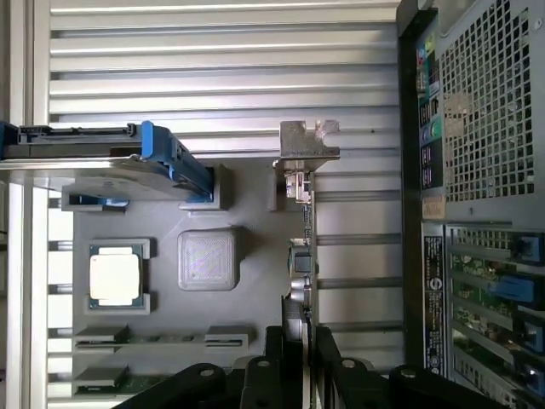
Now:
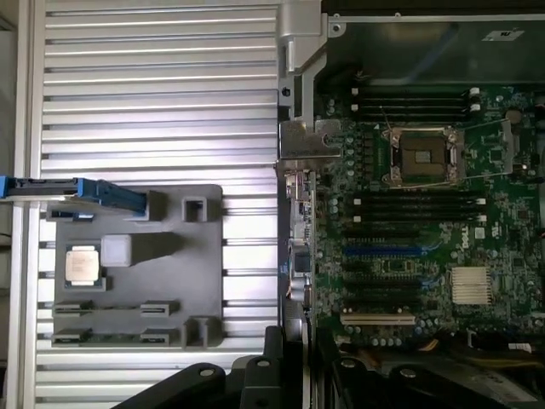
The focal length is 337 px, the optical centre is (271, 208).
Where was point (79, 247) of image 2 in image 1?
[109, 249]
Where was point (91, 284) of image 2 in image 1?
[128, 303]
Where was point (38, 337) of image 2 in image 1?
[50, 379]
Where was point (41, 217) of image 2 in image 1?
[50, 206]
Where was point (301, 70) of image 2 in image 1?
out of view
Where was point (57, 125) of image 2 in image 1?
[70, 73]
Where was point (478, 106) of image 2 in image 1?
out of view
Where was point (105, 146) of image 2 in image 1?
[142, 102]
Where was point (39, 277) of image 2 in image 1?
[49, 292]
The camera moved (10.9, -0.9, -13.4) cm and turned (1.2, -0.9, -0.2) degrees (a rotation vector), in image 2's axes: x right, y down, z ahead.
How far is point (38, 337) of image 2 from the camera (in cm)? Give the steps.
Same point in image 1: (50, 379)
Lens distortion: small
With the camera's turn undone = (50, 379) rotated by (-1.2, 0.9, 0.2) degrees = (55, 385)
Parallax in y = 385 − 337 = 48 px
Pixels from centre = 385 − 208 = 177 px
Depth = (focal length × move down − pixels from centre × move ahead) / parallax = (337 × (-0.9) − 177 × (-13.4)) / 48 = (-303.3 − (-2371.8)) / 48 = 2068.5 / 48 = 43.1 cm
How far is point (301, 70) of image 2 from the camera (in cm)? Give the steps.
Same point in image 1: out of view, so can't triangulate
Estimated depth ≈ 28.3 cm
